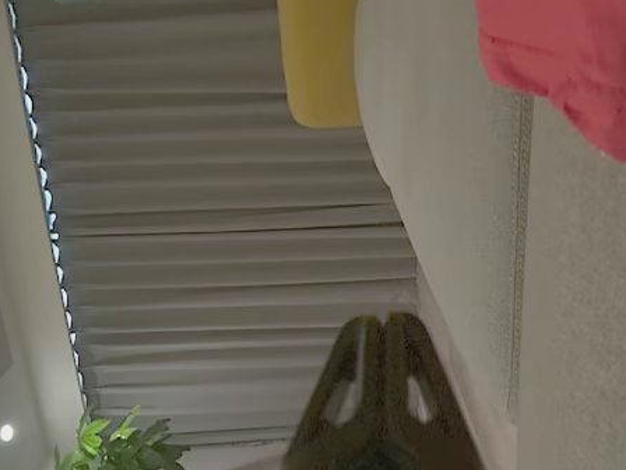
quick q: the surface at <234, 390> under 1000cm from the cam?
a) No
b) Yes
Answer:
b)
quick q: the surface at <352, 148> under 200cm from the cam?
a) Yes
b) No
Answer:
b)
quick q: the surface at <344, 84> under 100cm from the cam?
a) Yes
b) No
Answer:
b)
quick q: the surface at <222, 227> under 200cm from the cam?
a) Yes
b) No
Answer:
b)
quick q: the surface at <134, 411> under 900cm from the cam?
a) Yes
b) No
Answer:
a)
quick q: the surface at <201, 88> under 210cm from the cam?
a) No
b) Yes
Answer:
a)
